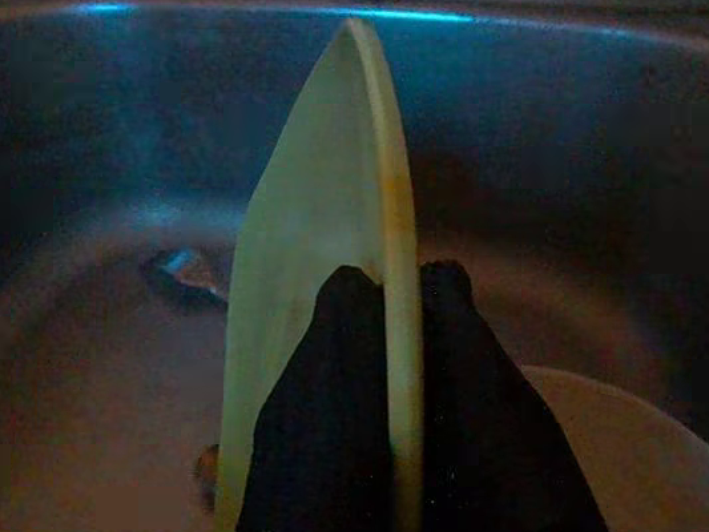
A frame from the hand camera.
Prompt: Guess how far the point at (148, 182) is from the lens. Measure in centimetres.
Response: 39.0 centimeters

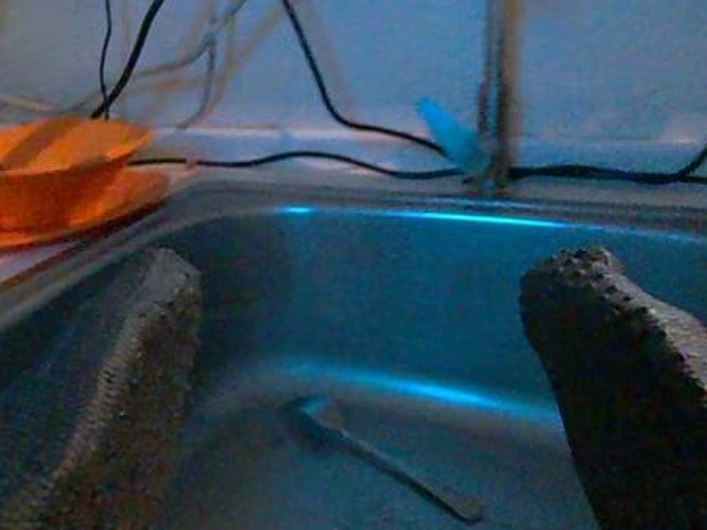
Prompt: Guess how far the point at (665, 396) is from the lens. Measure in centimetres.
Response: 7.0 centimeters

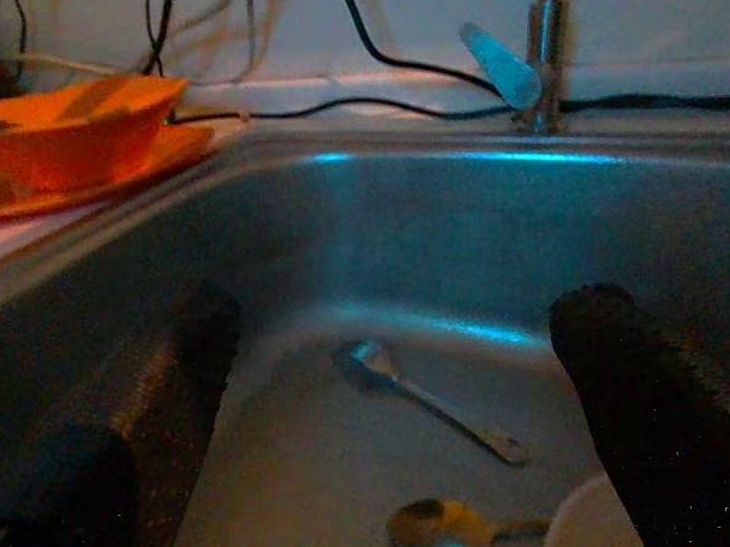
Prompt: Guess how far the point at (491, 29) is from the lens. Measure in centimetres.
Response: 39.4 centimeters

